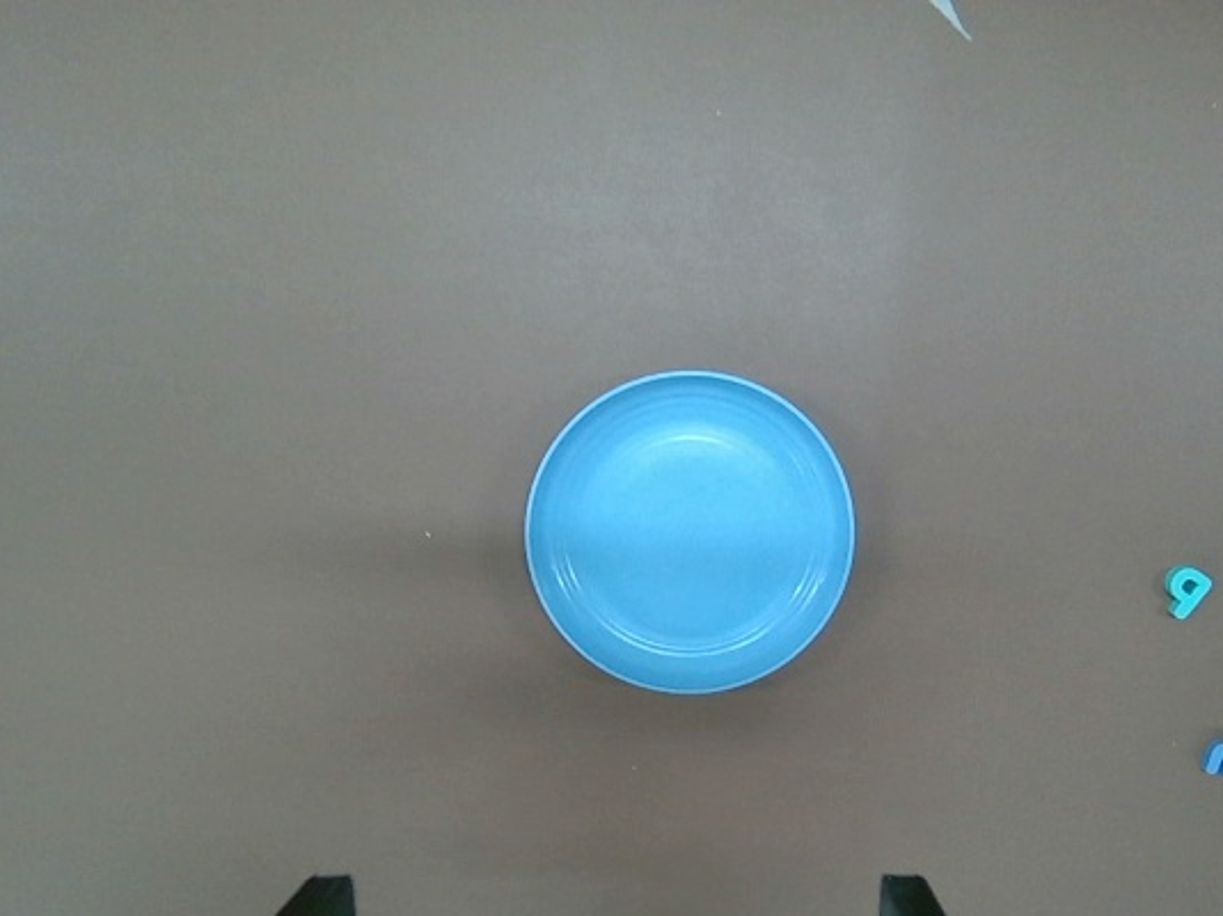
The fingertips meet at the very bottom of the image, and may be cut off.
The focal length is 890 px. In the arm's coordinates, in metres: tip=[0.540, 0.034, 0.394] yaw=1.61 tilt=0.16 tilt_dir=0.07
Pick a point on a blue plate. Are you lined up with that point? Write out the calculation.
Blue plate: pixel (692, 527)
Going straight down, the gripper lands at: (654, 503)
Offset right in the picture: about 0.023 m
Offset up in the picture: about -0.016 m
Picture right, in the arm's axes = (cos(yaw), sin(yaw)) = (cos(1.61), sin(1.61)) = (-0.039, 0.999)
Picture up, in the arm's axes = (-sin(yaw), cos(yaw)) = (-0.999, -0.039)
Move = offset right * picture right + offset up * picture up = 0.023 * (-0.039, 0.999) + (-0.016) * (-0.999, -0.039) = (0.015, 0.024) m
New position = tip + move = (0.540, 0.034) + (0.015, 0.024) = (0.555, 0.058) m
Length of the move = sqrt(0.015^2 + 0.024^2) = 0.028 m
Lined up (within 0.02 m)? 0.028 >= 0.02, so no
